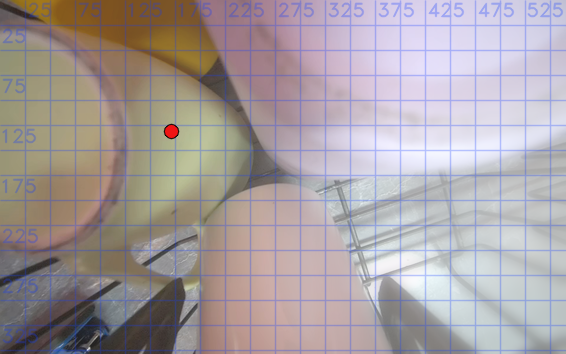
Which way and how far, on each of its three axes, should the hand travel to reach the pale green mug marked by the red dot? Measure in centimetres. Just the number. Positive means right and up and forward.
(-4, +7, +1)
